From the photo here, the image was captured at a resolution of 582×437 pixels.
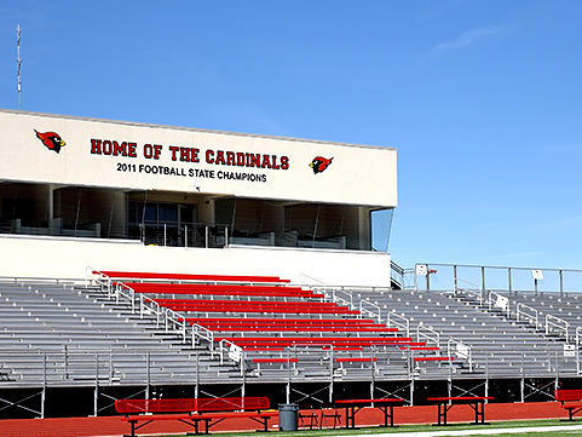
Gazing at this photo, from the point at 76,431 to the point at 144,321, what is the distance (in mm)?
9912

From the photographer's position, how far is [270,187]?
4337cm

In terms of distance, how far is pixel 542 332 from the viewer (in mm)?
41363

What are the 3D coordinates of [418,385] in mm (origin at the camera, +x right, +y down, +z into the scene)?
(3316, 4359, 34363)

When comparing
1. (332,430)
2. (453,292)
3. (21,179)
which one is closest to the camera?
(332,430)

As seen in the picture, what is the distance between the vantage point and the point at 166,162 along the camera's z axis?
136ft

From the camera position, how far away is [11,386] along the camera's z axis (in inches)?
1090

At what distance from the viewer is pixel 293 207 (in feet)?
146

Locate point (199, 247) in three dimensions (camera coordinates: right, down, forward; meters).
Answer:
(-2.94, 0.93, 42.35)

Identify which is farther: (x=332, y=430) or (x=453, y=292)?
(x=453, y=292)

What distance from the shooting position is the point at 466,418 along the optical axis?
30.2 m

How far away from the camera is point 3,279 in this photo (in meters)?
38.3

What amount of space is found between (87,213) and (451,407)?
14.4 meters

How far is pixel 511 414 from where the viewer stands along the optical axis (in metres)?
30.9

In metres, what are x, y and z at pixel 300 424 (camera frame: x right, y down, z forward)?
(0.21, 4.39, 28.19)

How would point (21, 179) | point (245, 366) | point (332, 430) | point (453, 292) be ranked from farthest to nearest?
1. point (453, 292)
2. point (21, 179)
3. point (245, 366)
4. point (332, 430)

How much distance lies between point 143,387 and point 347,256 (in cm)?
1596

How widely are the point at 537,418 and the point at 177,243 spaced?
15.6m

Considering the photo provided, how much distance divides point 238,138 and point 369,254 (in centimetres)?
630

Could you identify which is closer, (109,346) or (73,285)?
(109,346)

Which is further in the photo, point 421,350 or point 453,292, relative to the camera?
point 453,292

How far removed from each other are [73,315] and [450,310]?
13275 mm

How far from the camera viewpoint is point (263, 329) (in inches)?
1421
